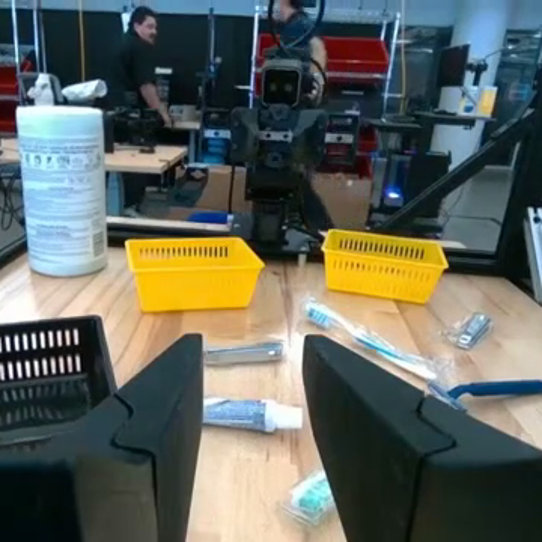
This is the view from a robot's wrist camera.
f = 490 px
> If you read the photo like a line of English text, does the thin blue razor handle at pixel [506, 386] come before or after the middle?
after
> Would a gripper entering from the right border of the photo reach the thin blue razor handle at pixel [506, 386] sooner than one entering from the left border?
yes
